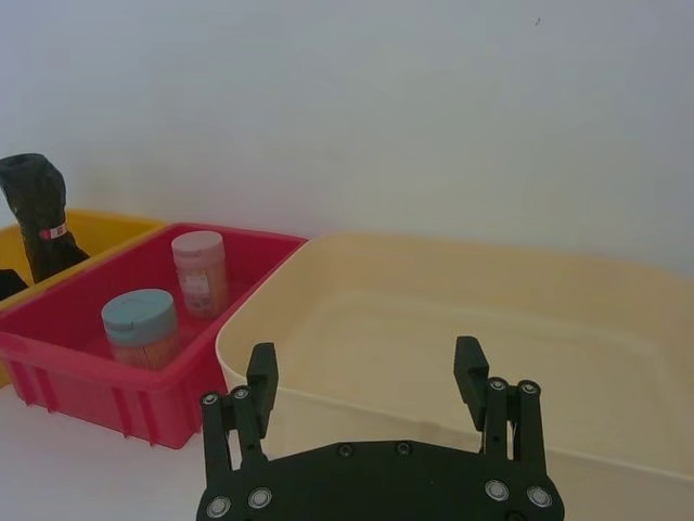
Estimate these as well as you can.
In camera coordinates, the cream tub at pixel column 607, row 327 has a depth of 0.421 meters.
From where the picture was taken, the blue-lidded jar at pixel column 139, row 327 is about 0.301 meters away.
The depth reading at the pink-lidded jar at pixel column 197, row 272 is 0.421 meters.
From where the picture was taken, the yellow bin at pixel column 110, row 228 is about 0.537 meters away.
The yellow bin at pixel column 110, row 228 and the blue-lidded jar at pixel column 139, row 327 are 0.295 meters apart.
